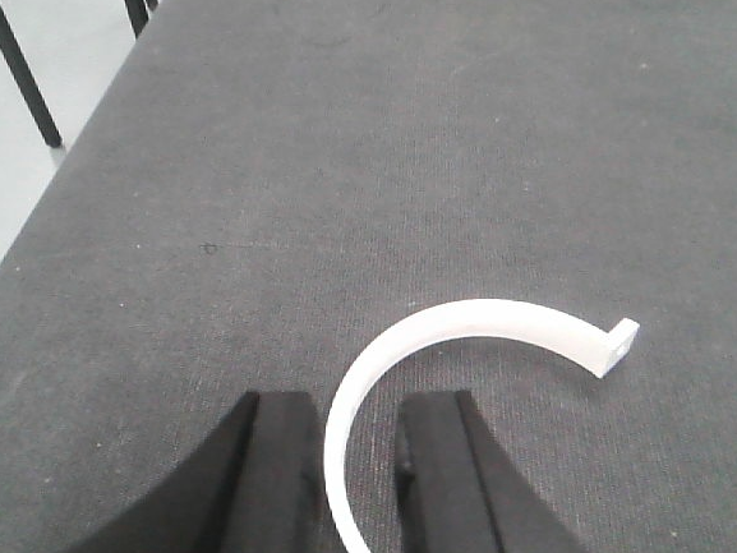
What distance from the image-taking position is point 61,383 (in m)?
0.341

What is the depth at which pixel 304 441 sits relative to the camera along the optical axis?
0.092 m

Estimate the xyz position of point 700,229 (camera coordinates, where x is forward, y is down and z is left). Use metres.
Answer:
(0.398, -0.029, -0.203)

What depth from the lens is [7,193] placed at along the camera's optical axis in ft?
5.373

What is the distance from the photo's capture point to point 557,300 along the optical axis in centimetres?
36.6

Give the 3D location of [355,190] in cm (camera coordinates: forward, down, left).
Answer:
(43.0, -5.9, 0.9)

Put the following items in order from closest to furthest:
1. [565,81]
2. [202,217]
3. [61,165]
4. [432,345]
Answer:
[432,345] → [202,217] → [61,165] → [565,81]

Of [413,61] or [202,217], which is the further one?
[413,61]

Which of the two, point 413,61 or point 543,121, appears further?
point 413,61

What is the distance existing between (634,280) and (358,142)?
20.9 centimetres

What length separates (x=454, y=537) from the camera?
7.4 cm

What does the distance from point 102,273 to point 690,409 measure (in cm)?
33.5

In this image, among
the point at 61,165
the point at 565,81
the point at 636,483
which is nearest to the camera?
the point at 636,483

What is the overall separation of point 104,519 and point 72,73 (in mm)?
1997

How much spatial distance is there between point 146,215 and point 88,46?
6.326 ft

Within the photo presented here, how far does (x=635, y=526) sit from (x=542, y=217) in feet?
0.622

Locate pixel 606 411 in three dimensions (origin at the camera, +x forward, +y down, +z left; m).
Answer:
(0.323, 0.067, -0.117)

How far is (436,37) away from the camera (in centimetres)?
55.2

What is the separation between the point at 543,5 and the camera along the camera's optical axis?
57.9 cm

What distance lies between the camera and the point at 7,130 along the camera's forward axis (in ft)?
5.866

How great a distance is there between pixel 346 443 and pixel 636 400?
146mm

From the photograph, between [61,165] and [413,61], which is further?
[413,61]

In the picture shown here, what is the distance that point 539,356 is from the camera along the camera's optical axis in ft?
1.127
